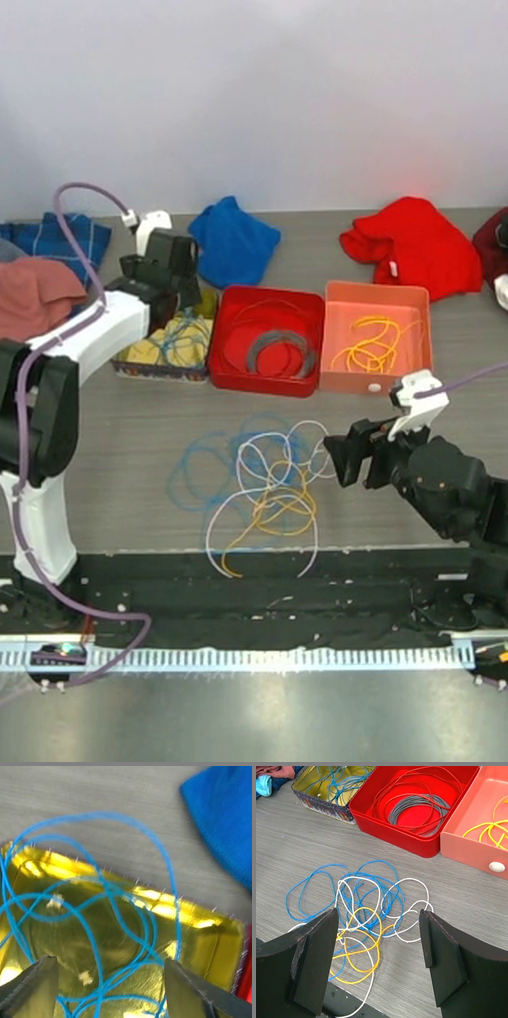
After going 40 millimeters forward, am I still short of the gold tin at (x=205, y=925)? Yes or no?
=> yes
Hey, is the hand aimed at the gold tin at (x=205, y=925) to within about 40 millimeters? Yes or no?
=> no
